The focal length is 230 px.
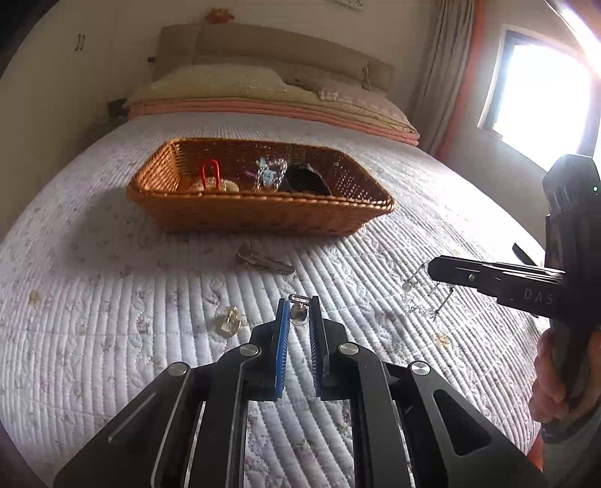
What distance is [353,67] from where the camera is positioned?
1.401 metres

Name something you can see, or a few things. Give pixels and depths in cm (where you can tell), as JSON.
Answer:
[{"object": "gold earring", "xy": [299, 310], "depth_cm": 12.7}, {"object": "red clip", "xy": [210, 173]}, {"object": "bracelet", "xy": [423, 297]}, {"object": "brown hair clip", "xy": [265, 261], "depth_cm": 21.4}, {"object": "wicker basket", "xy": [263, 218], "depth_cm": 22.8}]

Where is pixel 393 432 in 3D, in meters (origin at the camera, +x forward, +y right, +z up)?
(0.039, 0.022, -0.044)

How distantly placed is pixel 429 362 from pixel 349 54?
202.3cm

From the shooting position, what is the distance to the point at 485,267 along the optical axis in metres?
0.121

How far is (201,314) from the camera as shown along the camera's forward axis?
165mm

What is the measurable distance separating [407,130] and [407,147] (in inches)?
7.85

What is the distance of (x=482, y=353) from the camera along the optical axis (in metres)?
0.177

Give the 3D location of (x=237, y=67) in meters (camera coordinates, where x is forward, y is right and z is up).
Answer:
(0.941, -0.339, 0.983)

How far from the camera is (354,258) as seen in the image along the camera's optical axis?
0.259 meters

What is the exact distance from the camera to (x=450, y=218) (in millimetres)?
443

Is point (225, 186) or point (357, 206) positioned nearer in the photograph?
point (357, 206)

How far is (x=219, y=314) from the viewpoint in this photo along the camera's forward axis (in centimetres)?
16.9

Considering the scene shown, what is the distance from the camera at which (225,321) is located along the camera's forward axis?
165mm

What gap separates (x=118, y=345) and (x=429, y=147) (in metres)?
2.299

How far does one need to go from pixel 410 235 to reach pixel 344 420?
0.932ft

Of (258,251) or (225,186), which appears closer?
(258,251)

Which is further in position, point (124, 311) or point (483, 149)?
point (483, 149)
